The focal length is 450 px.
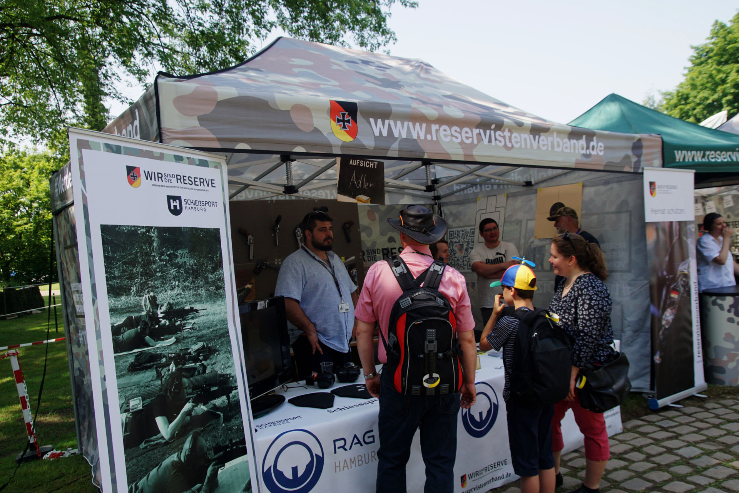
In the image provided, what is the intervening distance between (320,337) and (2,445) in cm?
346

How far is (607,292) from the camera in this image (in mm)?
2514

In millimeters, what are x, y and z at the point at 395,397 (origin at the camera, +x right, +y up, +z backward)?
(114, -670, -2000)

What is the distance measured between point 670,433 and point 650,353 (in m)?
0.83

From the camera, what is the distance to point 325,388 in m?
2.66

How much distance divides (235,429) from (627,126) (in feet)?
14.7

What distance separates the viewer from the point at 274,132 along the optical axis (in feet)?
7.54

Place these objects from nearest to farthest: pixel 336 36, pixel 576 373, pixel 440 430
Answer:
pixel 440 430 → pixel 576 373 → pixel 336 36

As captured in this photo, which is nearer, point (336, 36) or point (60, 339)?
point (60, 339)

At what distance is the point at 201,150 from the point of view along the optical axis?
2135 mm

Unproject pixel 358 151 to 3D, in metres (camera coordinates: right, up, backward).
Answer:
(-0.06, 0.53, -2.53)

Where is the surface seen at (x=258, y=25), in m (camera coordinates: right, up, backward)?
(-2.56, 5.08, -10.34)

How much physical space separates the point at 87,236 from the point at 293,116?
1185 mm

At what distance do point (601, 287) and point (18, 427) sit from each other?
569 centimetres

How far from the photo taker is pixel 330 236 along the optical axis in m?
3.33

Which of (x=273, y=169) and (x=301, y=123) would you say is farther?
(x=273, y=169)

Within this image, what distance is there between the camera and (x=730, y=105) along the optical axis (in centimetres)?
2039

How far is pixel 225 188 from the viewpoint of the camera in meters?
2.08

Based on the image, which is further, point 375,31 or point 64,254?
point 375,31

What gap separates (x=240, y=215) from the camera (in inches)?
165

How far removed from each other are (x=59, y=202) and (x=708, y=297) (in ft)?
19.9

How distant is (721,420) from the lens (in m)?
3.82

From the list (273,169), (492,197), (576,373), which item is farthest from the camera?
(492,197)
